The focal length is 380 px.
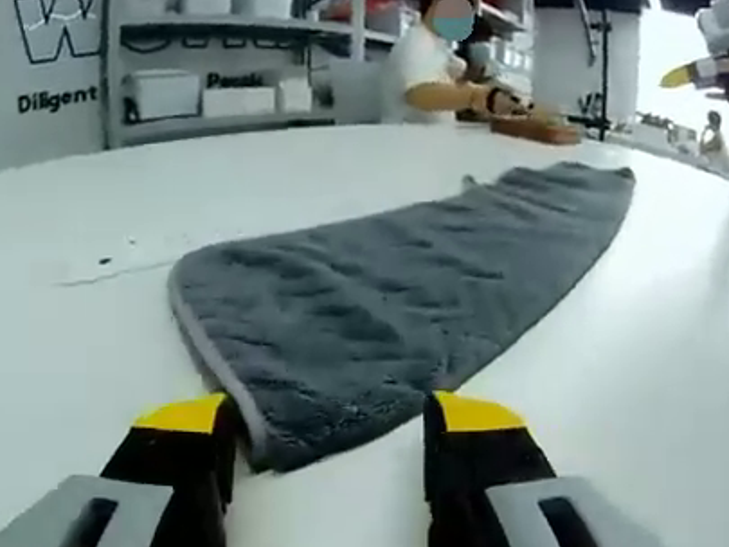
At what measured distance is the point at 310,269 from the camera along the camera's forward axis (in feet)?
0.695

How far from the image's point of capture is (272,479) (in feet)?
0.351

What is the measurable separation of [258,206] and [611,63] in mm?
6043

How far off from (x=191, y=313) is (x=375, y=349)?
0.087m

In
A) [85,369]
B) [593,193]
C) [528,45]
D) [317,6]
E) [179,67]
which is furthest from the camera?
[528,45]

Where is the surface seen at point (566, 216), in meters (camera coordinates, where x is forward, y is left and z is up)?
(0.331, -0.197, 0.049)

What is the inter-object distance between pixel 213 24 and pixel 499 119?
1.551 m

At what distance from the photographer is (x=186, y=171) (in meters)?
0.464

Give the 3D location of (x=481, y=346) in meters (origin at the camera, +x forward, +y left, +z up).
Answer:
(0.163, -0.052, -0.033)

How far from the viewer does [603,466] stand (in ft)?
0.351

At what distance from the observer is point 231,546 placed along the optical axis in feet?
0.271

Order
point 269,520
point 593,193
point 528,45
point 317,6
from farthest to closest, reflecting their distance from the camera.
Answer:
point 528,45
point 317,6
point 593,193
point 269,520

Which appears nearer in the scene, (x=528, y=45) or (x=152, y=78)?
(x=152, y=78)

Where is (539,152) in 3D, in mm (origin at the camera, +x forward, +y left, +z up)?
(817, -426, 277)

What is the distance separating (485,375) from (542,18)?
6.774 metres

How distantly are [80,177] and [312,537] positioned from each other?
1.910ft

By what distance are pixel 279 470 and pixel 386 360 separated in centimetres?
6.2

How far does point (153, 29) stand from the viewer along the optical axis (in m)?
1.586

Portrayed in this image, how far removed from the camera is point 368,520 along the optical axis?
96 millimetres

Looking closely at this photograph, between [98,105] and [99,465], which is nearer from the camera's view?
[99,465]

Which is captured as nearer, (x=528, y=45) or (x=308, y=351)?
(x=308, y=351)

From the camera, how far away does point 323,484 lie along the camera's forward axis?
10.7 centimetres

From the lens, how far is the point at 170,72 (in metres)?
1.655
